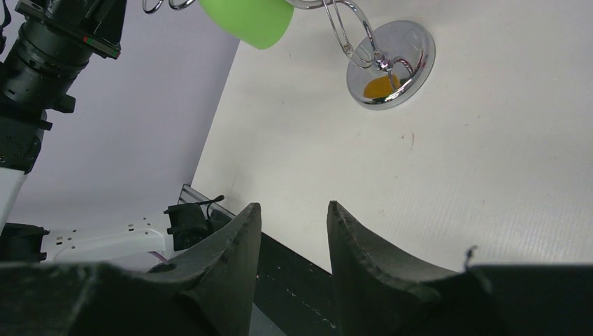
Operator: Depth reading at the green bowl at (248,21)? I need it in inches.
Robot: 13.0
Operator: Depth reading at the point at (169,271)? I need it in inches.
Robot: 2.7
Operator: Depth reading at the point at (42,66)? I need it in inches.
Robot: 12.0
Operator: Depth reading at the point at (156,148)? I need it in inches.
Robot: 33.0
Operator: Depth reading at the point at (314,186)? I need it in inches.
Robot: 21.5
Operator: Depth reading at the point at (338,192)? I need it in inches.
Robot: 19.9
